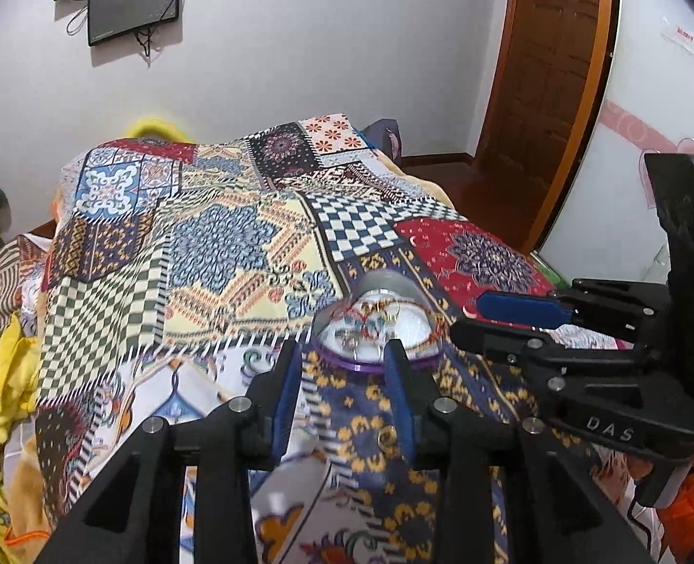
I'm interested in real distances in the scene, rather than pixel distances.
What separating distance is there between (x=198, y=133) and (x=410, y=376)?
4.651 ft

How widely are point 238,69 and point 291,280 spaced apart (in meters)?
1.234

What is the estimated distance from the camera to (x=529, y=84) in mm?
1283

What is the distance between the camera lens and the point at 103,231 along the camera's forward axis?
36.0cm

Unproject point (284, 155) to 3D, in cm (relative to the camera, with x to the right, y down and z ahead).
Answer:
(-14.4, -29.1, 63.0)

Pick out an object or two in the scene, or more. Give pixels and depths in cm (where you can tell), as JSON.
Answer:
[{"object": "small gold ring", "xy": [384, 438]}, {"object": "wooden door", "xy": [551, 83], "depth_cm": 113.6}]

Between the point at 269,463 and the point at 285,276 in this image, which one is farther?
the point at 285,276

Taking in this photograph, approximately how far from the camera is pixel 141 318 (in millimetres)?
216

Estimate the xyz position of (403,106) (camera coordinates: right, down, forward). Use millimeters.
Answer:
(337, -1025, 1507)

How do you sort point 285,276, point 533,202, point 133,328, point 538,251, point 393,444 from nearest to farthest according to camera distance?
point 393,444
point 133,328
point 285,276
point 538,251
point 533,202

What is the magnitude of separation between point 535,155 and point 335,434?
1.952m

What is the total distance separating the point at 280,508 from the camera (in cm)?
12.4

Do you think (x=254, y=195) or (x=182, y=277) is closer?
(x=182, y=277)

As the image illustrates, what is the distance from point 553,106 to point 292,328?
1902 mm

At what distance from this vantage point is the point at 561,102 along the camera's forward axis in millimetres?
1142

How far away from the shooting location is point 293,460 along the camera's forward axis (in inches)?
6.21

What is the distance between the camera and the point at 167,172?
44.8cm

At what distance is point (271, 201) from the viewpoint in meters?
0.360
